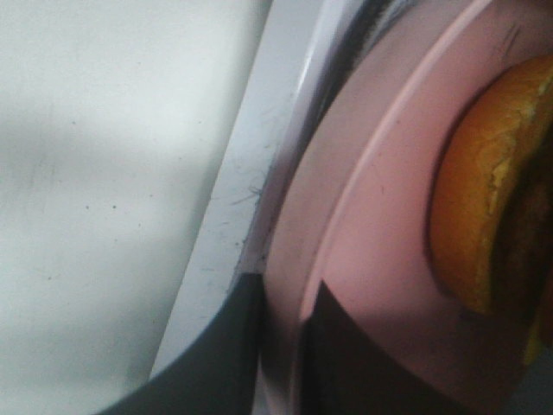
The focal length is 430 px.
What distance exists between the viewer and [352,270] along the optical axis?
0.377 feet

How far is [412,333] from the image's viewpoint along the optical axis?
136 mm

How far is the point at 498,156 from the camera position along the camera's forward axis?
4.54 inches

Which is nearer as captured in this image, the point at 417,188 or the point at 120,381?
the point at 417,188

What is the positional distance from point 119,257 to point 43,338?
3.9 centimetres

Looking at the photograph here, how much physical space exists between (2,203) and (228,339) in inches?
4.04

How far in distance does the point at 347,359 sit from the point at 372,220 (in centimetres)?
4.6

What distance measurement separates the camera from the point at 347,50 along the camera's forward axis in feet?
0.461

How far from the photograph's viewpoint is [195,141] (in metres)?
0.175

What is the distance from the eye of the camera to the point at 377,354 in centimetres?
7.6

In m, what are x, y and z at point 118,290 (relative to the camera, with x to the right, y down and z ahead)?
(-0.064, 0.040, 0.176)

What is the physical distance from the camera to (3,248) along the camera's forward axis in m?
0.146

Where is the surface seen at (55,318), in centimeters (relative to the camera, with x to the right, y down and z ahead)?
(-8.3, 4.8, 16.4)

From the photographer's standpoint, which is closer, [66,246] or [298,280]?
[298,280]

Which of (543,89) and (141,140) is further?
(141,140)

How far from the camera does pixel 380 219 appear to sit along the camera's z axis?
0.115 meters

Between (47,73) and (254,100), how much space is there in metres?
0.066

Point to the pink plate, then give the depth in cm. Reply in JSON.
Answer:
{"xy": [380, 217], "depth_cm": 11.5}

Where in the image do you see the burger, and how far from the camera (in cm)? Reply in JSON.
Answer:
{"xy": [484, 199], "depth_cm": 11.7}
